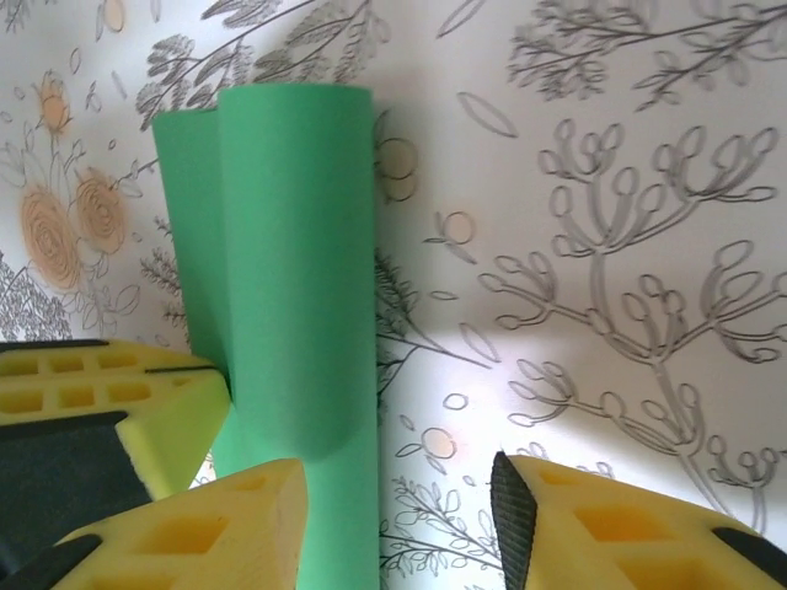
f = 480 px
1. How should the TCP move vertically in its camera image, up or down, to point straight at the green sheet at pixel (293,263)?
Up.
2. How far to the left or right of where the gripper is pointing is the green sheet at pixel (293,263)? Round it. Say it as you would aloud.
Two centimetres left.
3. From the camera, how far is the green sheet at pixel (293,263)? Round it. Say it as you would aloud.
Nine centimetres.
